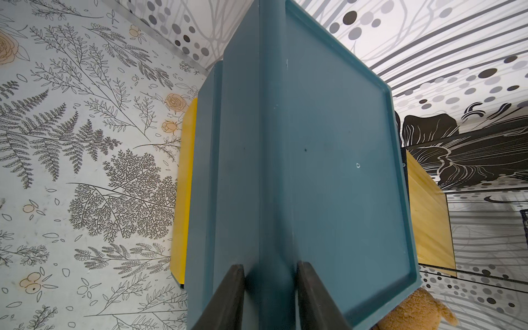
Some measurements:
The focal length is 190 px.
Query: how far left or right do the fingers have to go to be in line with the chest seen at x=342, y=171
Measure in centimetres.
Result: I need to move sideways to line up with the chest seen at x=342, y=171, and the move is 6.1 cm to the right.
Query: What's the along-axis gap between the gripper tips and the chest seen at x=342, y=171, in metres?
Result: Depth-wise, along the approach, the chest seen at x=342, y=171 lies in front of the fingers by 0.068 m.
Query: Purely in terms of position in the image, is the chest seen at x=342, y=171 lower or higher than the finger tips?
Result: In the image, the chest seen at x=342, y=171 appears higher than the finger tips.
